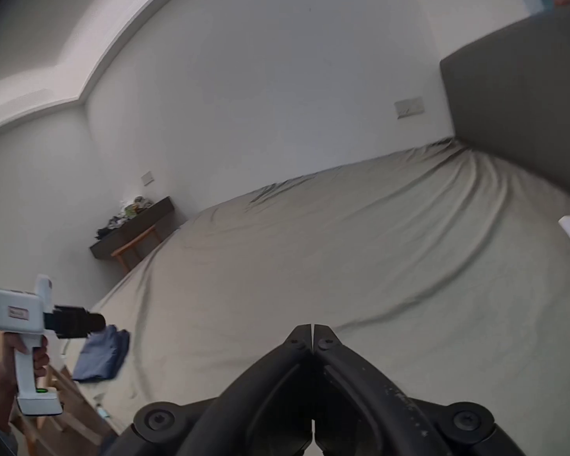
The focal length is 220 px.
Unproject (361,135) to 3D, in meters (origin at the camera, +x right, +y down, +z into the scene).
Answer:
(0.450, -0.567, 1.218)

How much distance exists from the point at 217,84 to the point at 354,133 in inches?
39.22

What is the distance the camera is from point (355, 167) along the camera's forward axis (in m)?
1.19

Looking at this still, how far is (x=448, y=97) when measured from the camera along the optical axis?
875 mm

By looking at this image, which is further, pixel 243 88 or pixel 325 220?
pixel 243 88

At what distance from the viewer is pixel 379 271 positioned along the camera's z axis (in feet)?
1.31

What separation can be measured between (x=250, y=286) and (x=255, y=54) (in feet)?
4.57

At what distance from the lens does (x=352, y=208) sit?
0.71m

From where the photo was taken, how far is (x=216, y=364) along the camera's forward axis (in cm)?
34.9

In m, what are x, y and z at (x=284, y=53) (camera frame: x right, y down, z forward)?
(-0.041, -1.068, 1.099)

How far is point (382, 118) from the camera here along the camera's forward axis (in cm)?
112.9

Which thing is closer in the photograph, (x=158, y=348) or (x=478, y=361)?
(x=478, y=361)

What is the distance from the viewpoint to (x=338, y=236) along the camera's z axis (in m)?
0.58

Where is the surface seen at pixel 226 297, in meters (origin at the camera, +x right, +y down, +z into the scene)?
(-0.150, 0.173, 0.532)

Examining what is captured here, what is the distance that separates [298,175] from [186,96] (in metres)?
1.06

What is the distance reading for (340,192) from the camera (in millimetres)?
891

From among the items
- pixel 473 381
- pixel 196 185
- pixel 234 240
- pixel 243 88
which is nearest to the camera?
pixel 473 381

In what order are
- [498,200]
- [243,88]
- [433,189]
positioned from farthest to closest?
[243,88] > [433,189] > [498,200]

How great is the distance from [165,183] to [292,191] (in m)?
1.30

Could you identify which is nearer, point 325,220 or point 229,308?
point 229,308

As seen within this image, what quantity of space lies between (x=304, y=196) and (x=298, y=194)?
8.4cm

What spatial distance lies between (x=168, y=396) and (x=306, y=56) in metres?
1.58

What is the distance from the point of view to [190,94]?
4.527 ft
